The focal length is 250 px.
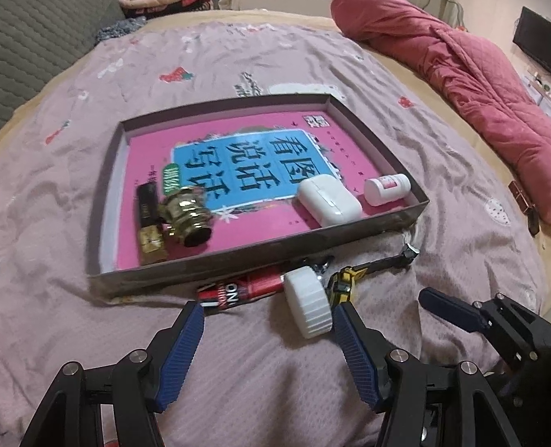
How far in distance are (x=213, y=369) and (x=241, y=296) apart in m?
0.060

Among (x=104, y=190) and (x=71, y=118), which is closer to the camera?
(x=104, y=190)

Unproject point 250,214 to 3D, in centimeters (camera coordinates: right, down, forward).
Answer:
(-2.2, -0.8, 22.0)

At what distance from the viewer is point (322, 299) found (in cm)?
15.1

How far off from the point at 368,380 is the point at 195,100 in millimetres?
422

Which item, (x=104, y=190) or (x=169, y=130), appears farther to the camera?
(x=169, y=130)

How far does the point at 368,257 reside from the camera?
8.40 inches

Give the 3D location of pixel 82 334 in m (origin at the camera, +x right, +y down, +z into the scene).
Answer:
(-0.149, 0.083, 0.137)

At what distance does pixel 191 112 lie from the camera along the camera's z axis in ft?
0.970

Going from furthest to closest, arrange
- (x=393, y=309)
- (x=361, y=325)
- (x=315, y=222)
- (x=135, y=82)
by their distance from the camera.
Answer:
(x=135, y=82), (x=315, y=222), (x=393, y=309), (x=361, y=325)

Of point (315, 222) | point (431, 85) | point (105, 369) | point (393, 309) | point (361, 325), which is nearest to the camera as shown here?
point (105, 369)

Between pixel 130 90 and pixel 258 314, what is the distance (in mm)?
466

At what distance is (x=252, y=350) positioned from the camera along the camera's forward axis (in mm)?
159

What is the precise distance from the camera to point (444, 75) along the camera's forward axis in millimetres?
572

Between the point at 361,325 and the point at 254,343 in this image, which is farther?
the point at 254,343

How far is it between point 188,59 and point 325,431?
0.673 meters

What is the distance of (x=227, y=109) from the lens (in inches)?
12.24

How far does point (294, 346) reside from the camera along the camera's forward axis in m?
0.163

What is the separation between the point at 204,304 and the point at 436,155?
0.386 metres

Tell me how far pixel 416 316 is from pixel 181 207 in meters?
0.209

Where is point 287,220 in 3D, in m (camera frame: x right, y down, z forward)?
(0.011, -0.002, 0.220)

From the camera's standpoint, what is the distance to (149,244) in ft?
0.567

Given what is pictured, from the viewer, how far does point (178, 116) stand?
0.292 metres
